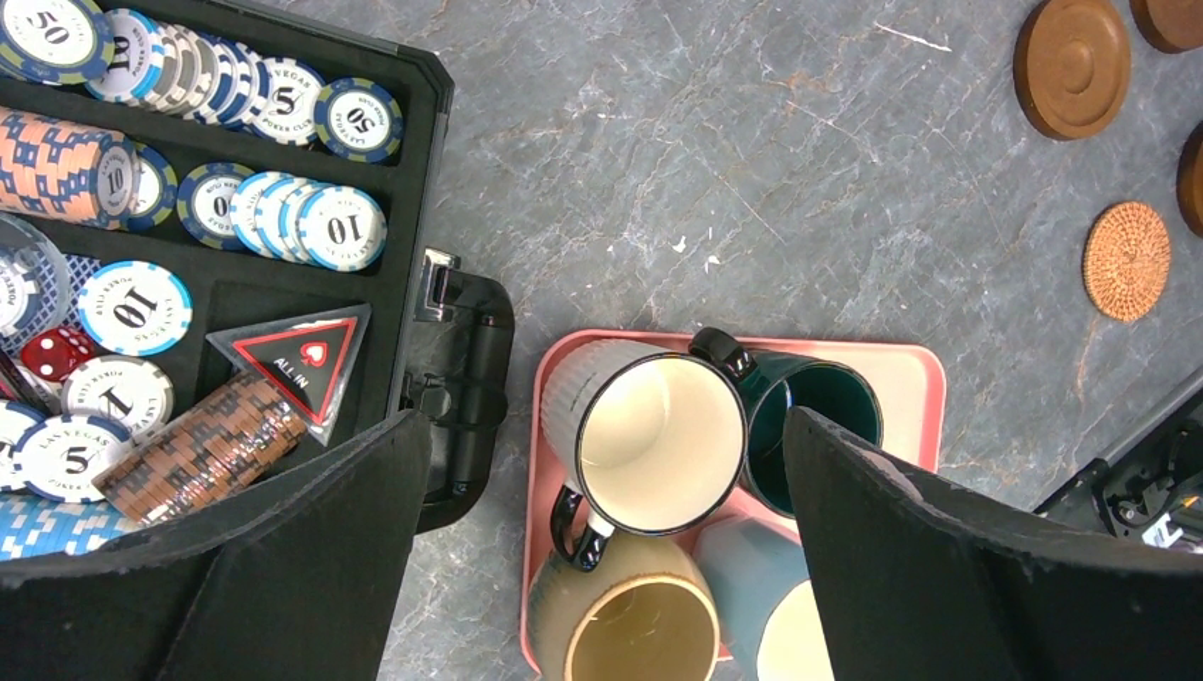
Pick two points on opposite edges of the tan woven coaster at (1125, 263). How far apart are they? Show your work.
Real size: about 9.8 cm
Edge pixels: (1108, 315), (1145, 204)
Apparent size = sqrt((1145 - 1108)^2 + (315 - 204)^2) = 117 px
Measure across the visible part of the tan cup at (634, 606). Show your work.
Real size: about 9.6 cm
Edge pixels: (529, 606), (714, 606)
Apparent size = 714 - 529 = 185 px
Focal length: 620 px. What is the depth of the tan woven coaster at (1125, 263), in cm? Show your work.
Depth = focal length * real size / apparent size = 620 * 9.8 / 117 = 51.9 cm
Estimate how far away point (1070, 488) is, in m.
0.523
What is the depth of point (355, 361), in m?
0.291
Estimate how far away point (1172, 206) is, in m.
0.527
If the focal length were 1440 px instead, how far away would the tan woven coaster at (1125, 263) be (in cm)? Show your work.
Depth = focal length * real size / apparent size = 1440 * 9.8 / 117 = 120.6 cm
